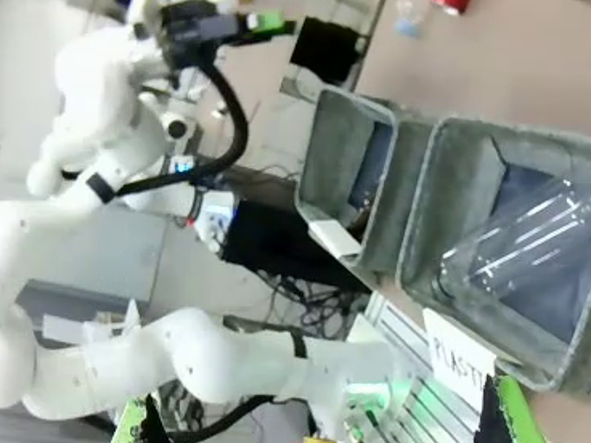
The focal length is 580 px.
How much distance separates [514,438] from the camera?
0.362ft

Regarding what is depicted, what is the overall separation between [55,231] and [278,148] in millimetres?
2254

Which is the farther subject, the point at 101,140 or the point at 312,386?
the point at 312,386

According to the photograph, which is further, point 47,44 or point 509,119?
point 47,44

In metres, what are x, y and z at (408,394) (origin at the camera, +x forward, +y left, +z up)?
(0.955, -0.193, -0.292)

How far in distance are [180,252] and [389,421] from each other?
13.904 feet

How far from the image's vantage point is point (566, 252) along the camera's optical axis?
1.851 ft

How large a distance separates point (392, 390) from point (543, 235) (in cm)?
48.5

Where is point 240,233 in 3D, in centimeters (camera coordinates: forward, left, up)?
(188.3, 17.8, -3.8)

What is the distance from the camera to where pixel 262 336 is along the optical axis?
930 mm

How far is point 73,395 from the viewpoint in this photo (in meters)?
0.75

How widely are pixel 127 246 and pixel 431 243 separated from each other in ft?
15.59

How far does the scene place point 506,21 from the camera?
73.9 centimetres

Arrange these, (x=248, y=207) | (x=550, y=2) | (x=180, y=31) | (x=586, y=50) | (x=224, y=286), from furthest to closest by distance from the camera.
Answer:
(x=224, y=286), (x=248, y=207), (x=180, y=31), (x=550, y=2), (x=586, y=50)

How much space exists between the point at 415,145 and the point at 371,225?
11.9 centimetres

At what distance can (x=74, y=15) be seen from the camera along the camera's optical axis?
507.4 cm

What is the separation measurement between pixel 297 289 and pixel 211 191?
19.24 inches

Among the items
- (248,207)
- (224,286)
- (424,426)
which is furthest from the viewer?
(224,286)

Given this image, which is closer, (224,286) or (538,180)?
(538,180)

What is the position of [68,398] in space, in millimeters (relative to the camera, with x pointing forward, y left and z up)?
(745, 316, -241)

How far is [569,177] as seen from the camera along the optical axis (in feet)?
1.88

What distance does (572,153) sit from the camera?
1.764 feet

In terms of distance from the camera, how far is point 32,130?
5148mm
